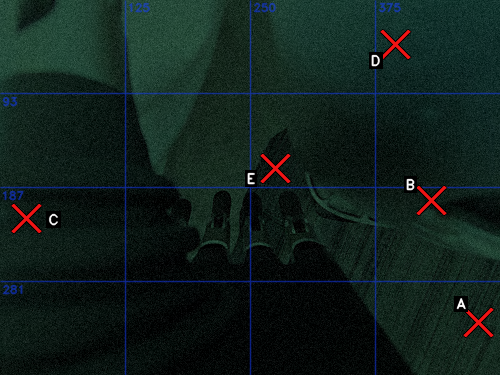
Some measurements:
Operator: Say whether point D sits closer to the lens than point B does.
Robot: yes
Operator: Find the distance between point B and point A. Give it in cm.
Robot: 63.8
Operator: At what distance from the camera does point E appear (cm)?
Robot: 68.7
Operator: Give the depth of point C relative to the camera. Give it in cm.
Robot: 4.9
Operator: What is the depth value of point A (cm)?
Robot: 48.1
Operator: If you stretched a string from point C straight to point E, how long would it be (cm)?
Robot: 65.4
